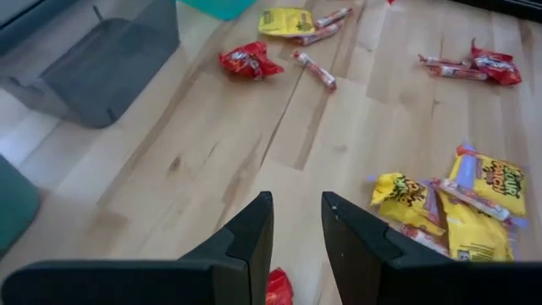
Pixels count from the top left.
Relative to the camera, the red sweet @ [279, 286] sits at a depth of 22.3 centimeters.
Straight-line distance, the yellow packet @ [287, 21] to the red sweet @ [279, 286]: 35.3 centimeters.
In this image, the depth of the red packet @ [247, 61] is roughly 33.7 centimeters.
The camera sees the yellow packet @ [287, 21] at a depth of 40.2 centimeters.
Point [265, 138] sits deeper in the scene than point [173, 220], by 5.4 centimeters.
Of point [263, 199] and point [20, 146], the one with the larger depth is point [20, 146].
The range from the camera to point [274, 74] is 36.2 centimeters.
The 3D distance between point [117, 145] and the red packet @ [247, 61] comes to 17.7 centimeters.
